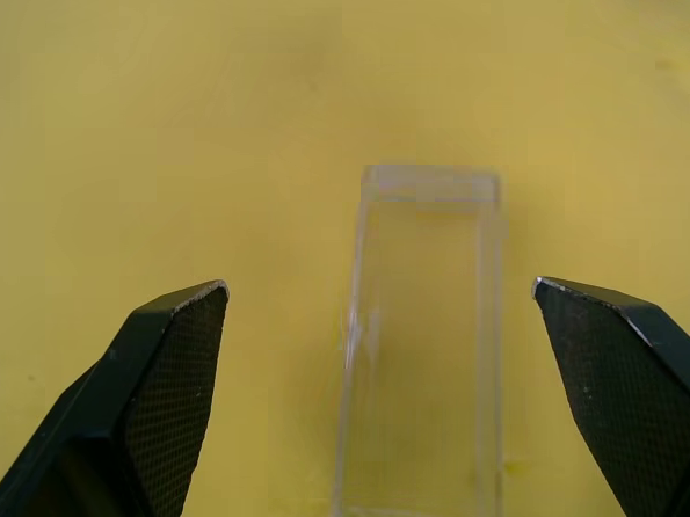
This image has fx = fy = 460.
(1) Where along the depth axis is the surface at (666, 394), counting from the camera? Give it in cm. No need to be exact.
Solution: 6 centimeters
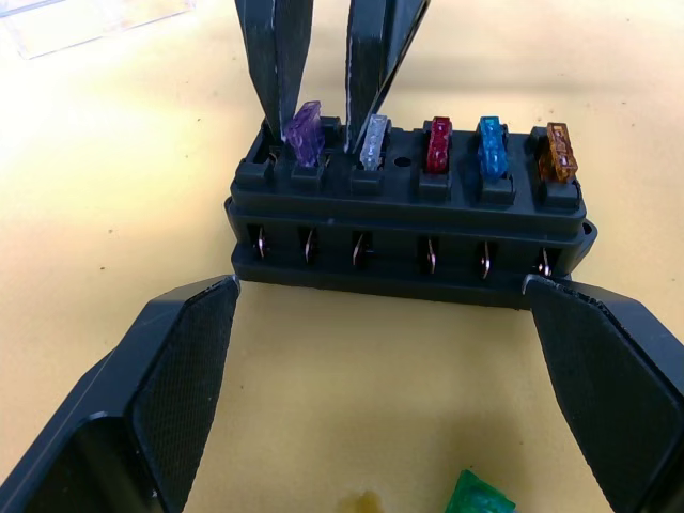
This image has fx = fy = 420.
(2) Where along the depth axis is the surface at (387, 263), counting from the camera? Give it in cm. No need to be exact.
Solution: 12 centimeters
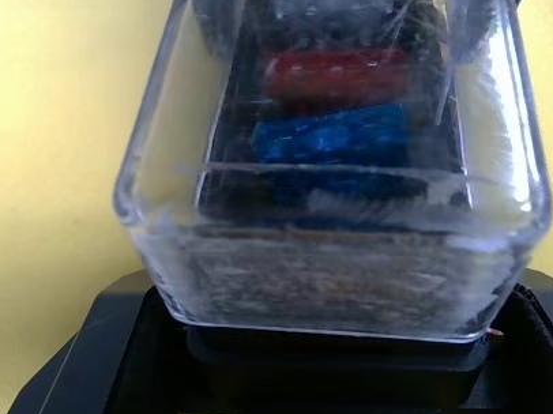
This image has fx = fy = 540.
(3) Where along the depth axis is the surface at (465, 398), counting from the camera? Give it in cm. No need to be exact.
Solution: 7 centimeters
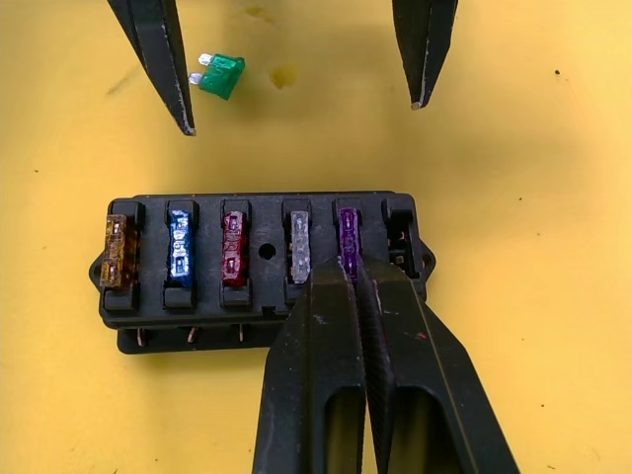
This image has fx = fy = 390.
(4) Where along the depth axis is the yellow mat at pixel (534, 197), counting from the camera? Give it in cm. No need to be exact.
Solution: 15 centimeters
